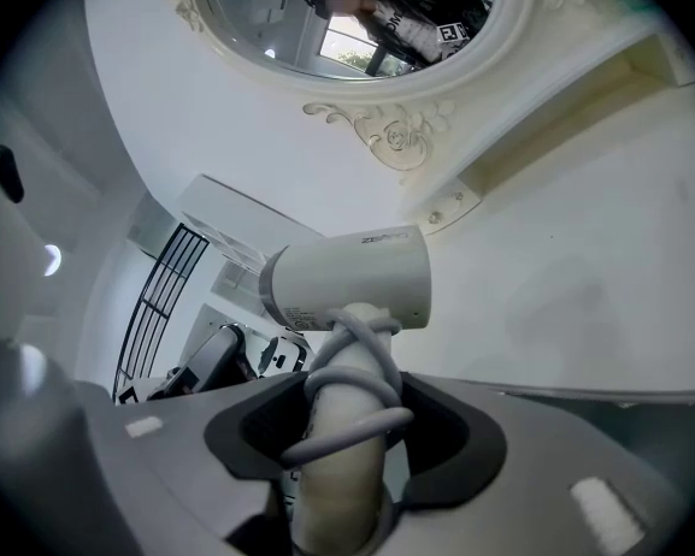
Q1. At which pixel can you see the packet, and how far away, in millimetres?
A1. I can't tell, because I don't see any packet.

Q2. ok so the point at (233, 252) and the point at (377, 240), which one is further away from the camera in this shot
A2. Between the point at (233, 252) and the point at (377, 240), the more distant from the lens is the point at (233, 252).

Q3. Point to the white plastic hair dryer.
A3. (353, 284)

Q4. Distance from camera to the point at (215, 267): does it exceed 4800 mm?
A4. no

